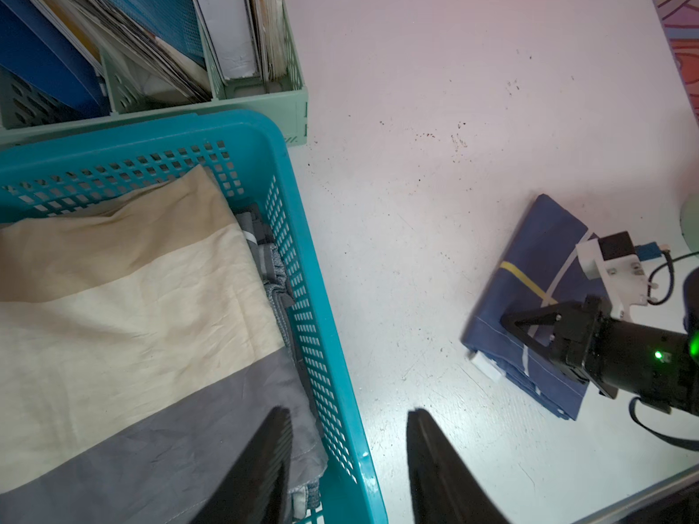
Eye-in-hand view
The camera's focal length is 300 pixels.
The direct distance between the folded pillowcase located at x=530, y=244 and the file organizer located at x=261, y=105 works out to 352 mm.
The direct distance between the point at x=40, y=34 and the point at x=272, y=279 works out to 244 mm.
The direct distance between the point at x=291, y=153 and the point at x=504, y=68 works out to 327 mm.
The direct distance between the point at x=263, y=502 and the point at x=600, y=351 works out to 326 mm.
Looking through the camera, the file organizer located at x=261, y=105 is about 270 mm away.
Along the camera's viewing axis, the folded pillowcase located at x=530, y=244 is 385 mm out.
